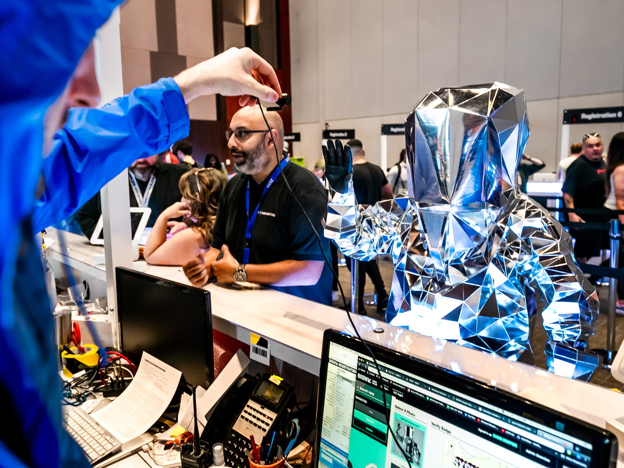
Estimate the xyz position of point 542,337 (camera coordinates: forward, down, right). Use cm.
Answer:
(363, 84, 188)

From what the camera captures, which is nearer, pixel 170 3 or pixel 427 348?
pixel 427 348

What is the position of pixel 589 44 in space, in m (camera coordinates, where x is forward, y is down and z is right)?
(7.19, -3.05, 4.46)

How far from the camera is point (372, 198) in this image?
15.1 feet

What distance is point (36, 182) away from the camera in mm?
264

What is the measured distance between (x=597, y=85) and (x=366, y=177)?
5.17 meters

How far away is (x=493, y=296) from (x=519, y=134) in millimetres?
461

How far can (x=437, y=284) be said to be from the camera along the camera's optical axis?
1.36m

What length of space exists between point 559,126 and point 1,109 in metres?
8.80

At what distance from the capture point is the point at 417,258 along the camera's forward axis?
1396 millimetres

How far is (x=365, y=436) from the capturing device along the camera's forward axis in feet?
2.88

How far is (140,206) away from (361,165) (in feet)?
7.36

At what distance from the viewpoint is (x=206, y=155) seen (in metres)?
8.16

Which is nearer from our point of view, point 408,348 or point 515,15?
point 408,348

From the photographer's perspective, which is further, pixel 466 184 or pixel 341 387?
pixel 466 184

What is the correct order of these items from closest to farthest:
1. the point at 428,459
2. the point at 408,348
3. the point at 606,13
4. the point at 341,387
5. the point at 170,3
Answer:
1. the point at 428,459
2. the point at 341,387
3. the point at 408,348
4. the point at 170,3
5. the point at 606,13

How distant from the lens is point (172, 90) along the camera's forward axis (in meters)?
0.97

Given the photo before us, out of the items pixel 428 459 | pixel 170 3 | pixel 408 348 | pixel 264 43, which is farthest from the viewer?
pixel 264 43

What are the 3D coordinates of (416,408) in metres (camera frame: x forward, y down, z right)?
(0.80, 0.31, 0.19)

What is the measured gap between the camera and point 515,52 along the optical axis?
313 inches

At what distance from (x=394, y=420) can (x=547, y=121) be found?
27.2 ft

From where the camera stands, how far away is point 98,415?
4.63 ft

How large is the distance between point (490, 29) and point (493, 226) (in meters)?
8.28
